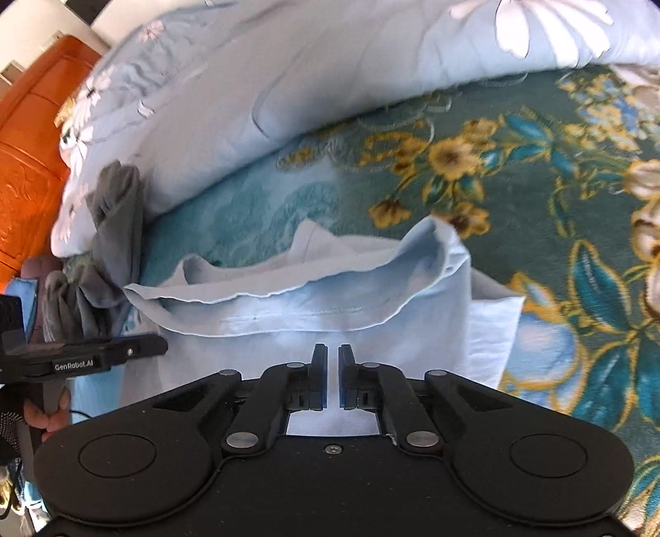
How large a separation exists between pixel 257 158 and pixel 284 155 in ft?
0.111

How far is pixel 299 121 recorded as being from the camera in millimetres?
281

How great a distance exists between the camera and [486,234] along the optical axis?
18.6 centimetres

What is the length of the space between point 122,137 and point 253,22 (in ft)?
1.360

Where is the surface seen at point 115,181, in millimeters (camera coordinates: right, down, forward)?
(-339, -144, 368)

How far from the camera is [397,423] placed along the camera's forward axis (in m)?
0.062

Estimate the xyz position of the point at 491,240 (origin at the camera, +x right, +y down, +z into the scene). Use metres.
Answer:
(0.102, -0.024, 0.183)

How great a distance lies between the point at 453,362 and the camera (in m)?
0.138

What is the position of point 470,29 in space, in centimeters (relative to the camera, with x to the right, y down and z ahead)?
(11.9, -21.8, 18.6)

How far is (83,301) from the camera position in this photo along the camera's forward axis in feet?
1.099

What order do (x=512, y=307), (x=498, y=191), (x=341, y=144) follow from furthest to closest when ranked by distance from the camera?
1. (x=341, y=144)
2. (x=498, y=191)
3. (x=512, y=307)

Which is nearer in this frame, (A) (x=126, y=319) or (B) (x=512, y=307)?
(B) (x=512, y=307)

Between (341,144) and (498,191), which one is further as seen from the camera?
(341,144)

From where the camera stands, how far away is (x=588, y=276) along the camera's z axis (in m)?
0.143

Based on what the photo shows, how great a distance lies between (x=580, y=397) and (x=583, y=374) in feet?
0.044

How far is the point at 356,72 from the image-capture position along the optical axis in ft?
0.783

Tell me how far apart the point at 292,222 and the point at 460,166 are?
0.151 meters

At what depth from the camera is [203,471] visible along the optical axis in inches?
1.74

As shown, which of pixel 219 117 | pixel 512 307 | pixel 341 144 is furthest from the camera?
pixel 219 117

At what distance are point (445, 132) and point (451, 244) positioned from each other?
14.0cm

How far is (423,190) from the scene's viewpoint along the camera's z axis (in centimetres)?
22.0

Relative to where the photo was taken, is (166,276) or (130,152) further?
(130,152)

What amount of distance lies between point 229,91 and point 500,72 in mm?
328
